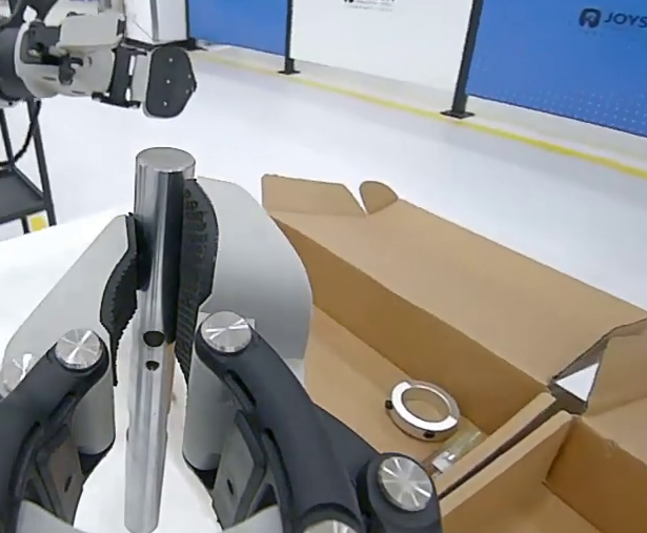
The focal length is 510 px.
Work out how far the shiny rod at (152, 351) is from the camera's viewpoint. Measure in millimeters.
124 mm.
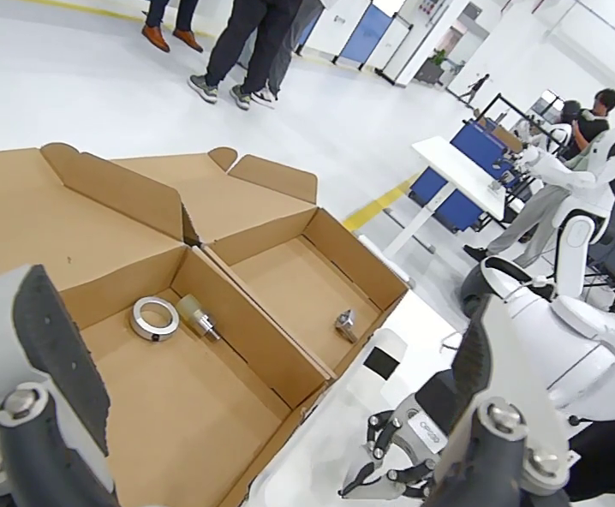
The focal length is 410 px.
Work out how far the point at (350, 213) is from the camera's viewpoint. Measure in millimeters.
2726 mm.
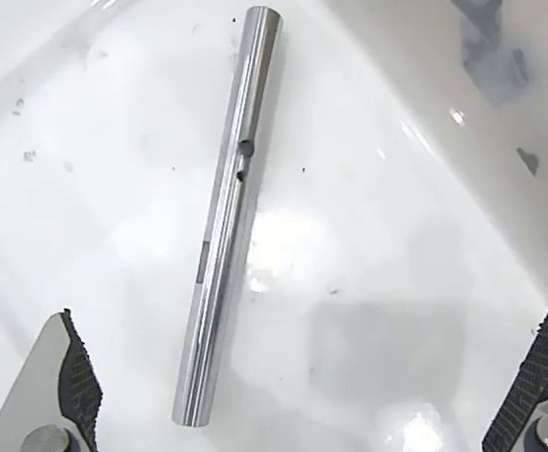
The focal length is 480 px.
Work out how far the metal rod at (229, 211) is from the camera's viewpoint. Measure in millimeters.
186 mm.
